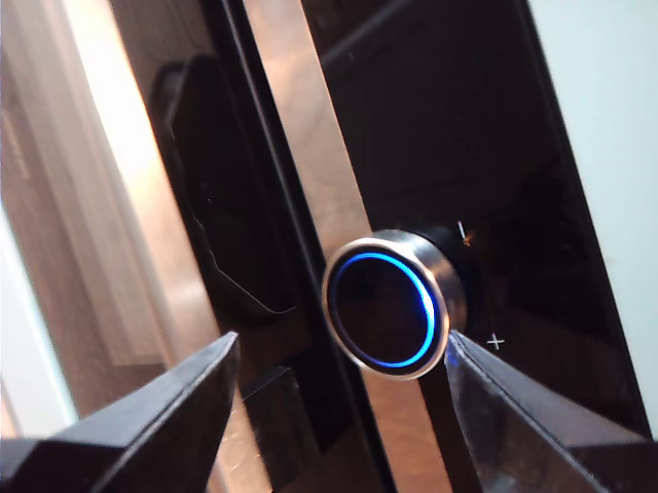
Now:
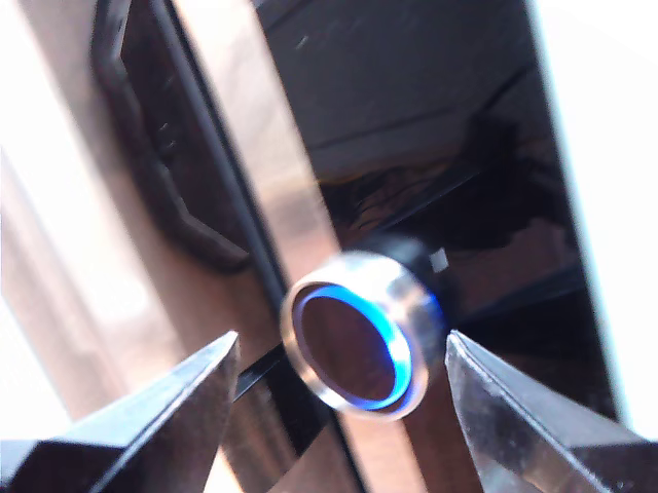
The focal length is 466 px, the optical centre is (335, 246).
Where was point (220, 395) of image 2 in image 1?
on the gripper
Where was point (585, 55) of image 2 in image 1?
[572, 50]
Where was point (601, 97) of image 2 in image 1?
[587, 81]
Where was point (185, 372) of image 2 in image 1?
on the gripper
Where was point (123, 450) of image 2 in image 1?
on the gripper
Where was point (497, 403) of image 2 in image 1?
on the gripper
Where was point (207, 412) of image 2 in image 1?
on the gripper
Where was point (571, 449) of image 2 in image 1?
on the gripper
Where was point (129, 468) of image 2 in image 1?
on the gripper
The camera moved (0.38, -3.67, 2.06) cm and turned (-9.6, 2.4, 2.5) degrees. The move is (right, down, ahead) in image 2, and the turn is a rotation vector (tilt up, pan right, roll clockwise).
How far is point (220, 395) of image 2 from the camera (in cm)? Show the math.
In image 1: it moves with the camera, so can't triangulate
Depth ≈ 11.4 cm
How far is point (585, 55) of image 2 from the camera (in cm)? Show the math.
In image 1: (572, 50)
Lens distortion: small
Corrected for the turn = (572, 50) rotated by (9.6, -2.4, -2.5) degrees = (557, -55)
Shift in y = -55 - 55 = -110 px
Pixels from centre = -55 - 246 = -301 px
Depth = (focal length × move down - pixels from centre × move ahead) / shift = (466 × (-3.67) - (-301) × 2.06) / (-110) = (-1710.22 - (-620.06)) / (-110) = -1090.16 / (-110) = 9.9 cm
